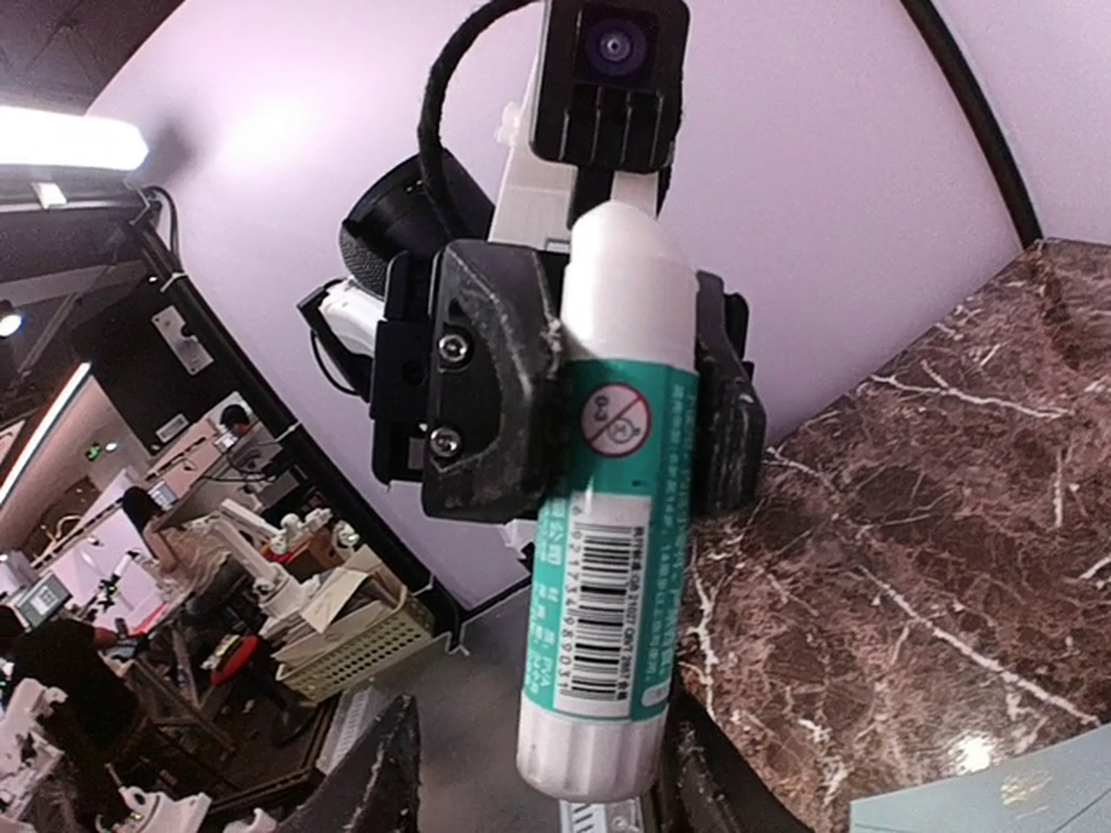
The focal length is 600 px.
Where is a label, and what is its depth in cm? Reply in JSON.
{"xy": [611, 533], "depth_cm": 7.9}
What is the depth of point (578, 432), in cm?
8.1
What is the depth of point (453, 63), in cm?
14.5
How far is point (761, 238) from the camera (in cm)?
65.4
